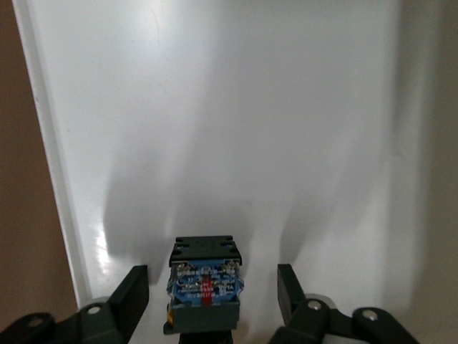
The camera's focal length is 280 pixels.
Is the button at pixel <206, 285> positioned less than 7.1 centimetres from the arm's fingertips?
Yep.

